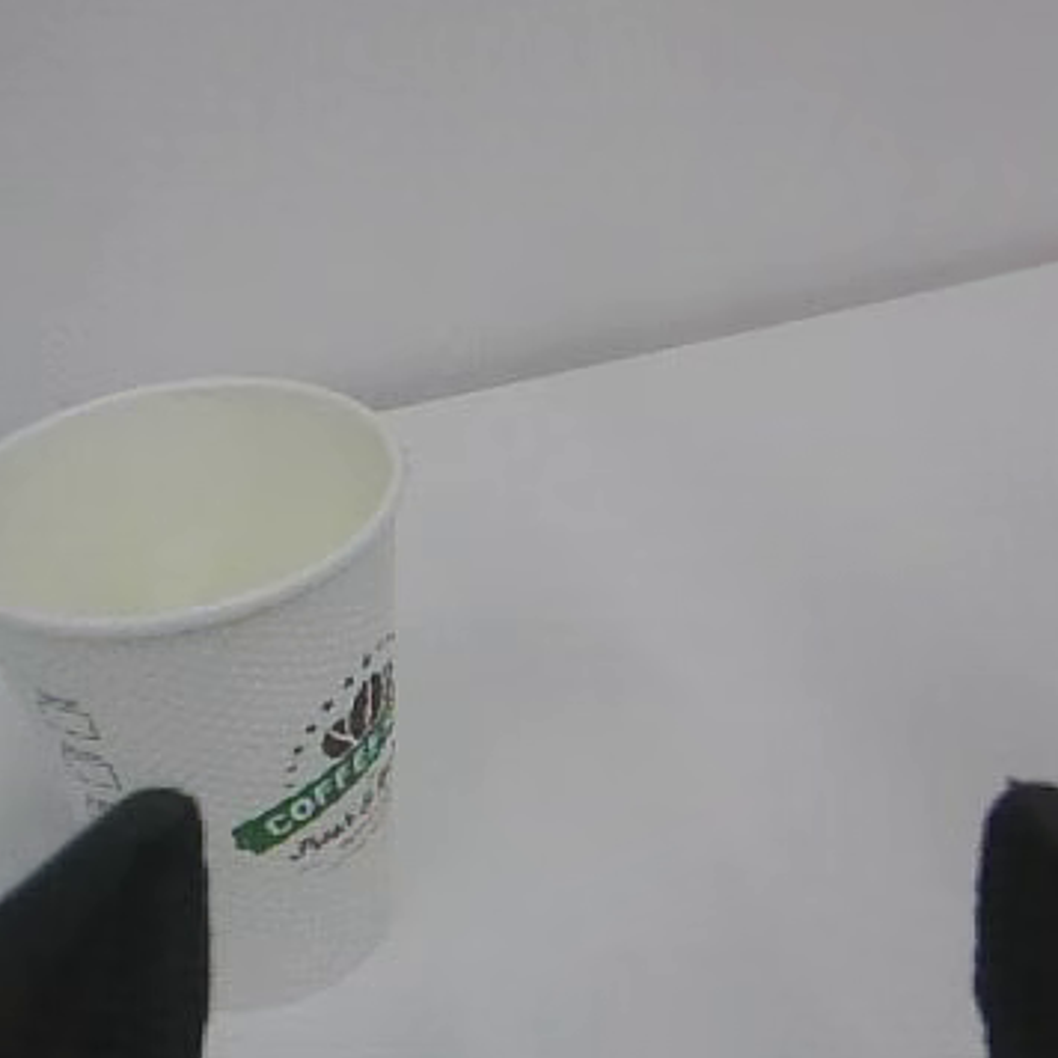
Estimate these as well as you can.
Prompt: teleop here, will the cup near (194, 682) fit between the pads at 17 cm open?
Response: Yes.

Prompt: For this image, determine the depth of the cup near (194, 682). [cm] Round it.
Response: Around 25 cm.

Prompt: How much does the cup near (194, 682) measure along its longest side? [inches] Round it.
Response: Around 5 in.

